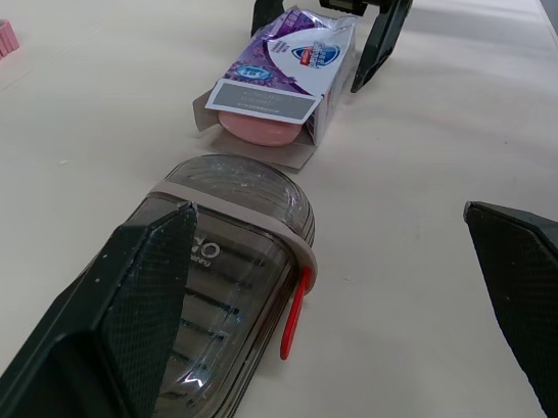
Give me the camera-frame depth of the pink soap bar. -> 22.7cm
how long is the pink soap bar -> 4.2cm
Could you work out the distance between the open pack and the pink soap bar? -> 6.1cm
